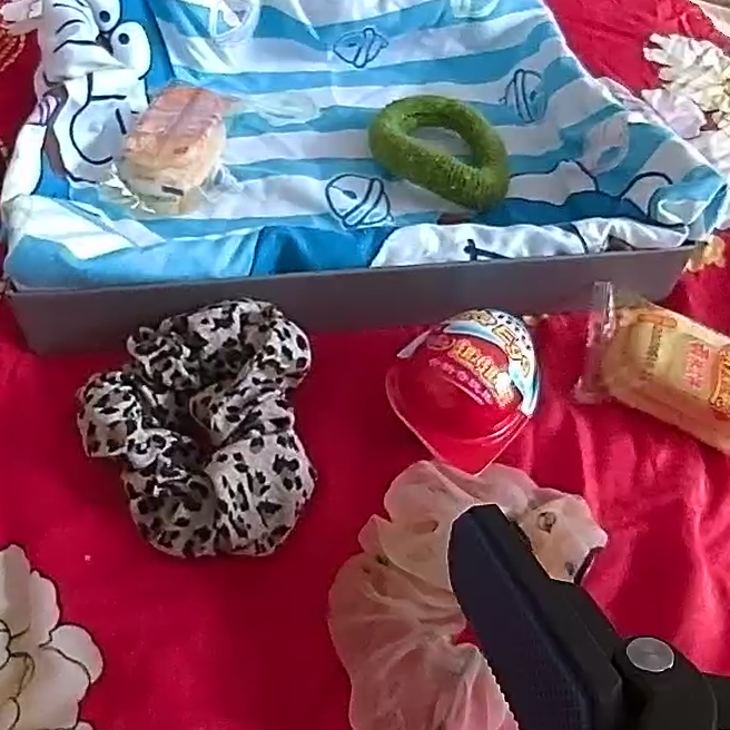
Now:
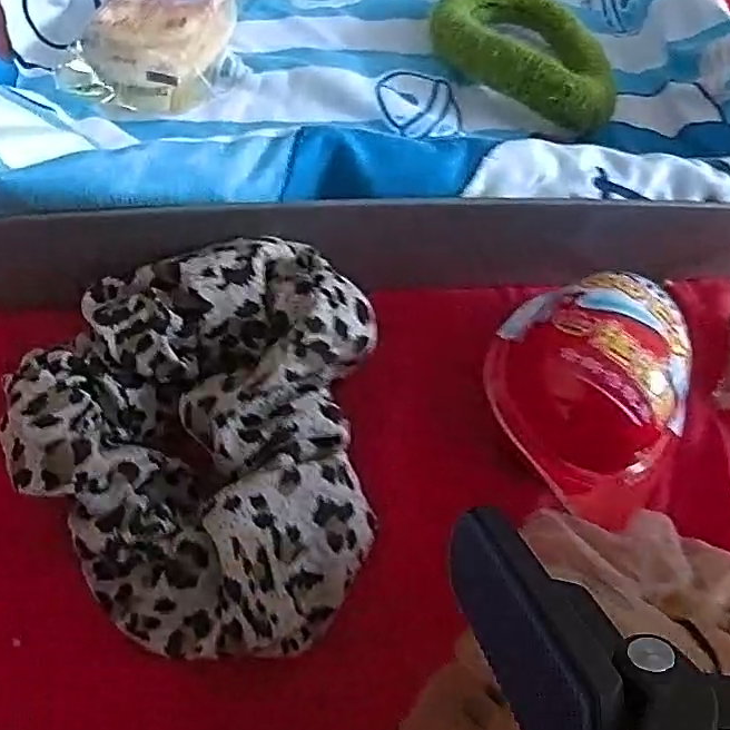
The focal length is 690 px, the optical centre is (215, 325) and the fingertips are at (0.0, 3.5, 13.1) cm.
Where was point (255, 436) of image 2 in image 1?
[235, 418]
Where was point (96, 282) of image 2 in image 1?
[135, 330]
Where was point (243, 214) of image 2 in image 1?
[227, 285]
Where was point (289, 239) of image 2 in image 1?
[257, 299]
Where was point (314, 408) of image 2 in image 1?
[271, 401]
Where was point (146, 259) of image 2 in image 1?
[166, 315]
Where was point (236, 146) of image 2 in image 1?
[222, 241]
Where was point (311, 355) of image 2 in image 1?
[267, 368]
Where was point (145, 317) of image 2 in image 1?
[167, 349]
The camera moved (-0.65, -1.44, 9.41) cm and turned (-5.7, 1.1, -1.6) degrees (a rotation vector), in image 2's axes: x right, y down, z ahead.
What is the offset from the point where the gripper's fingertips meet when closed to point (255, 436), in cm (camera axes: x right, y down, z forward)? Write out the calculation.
Match in image 1: (235, 418)
Lens distortion: small
Without the rotation = (235, 418) rotated by (5.7, -1.1, 1.6) degrees = (220, 349)
Shift in y = 349 - 436 = -87 px
Pixels from centre = 349 - 325 = 24 px
Depth = (focal length × move down - pixels from centre × move ahead) / shift = (690 × (-1.44) - 24 × 9.41) / (-87) = (-993.6 - 225.84) / (-87) = -1219.44 / (-87) = 14.0 cm
Right of the camera = (x - centre x) × depth / focal length = (255 - 215) × 14.0 / 690 = 0.8 cm
Down from the camera = (y - centre y) × depth / focal length = (436 - 325) × 14.0 / 690 = 2.3 cm
From the fingertips = (right, down, depth) - fingertips = (0.8, 2.3, 14.0) - (0.0, 3.5, 13.1) = (0.8, -1.2, 0.9) cm
Between the fingers? maybe
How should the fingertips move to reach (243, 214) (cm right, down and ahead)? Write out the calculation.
Match in image 1: (227, 285)
Lens distortion: small
Without the rotation = (227, 285) rotated by (5.7, -1.1, 1.6) degrees = (216, 216)
Shift in x = 216 - 243 = -27 px
Pixels from centre = 216 - 215 = 1 px
Depth = (focal length × move right - pixels from centre × move ahead) / shift = (690 × (-0.65) - 1 × 9.41) / (-27) = (-448.5 - 9.41) / (-27) = -457.91 / (-27) = 17.0 cm
Right of the camera = (x - centre x) × depth / focal length = (243 - 215) × 17.0 / 690 = 0.7 cm
Down from the camera = (y - centre y) × depth / focal length = (214 - 325) × 17.0 / 690 = -2.7 cm
From the fingertips = (right, down, depth) - fingertips = (0.7, -2.7, 17.0) - (0.0, 3.5, 13.1) = (0.7, -6.2, 3.9) cm
Between the fingers? no
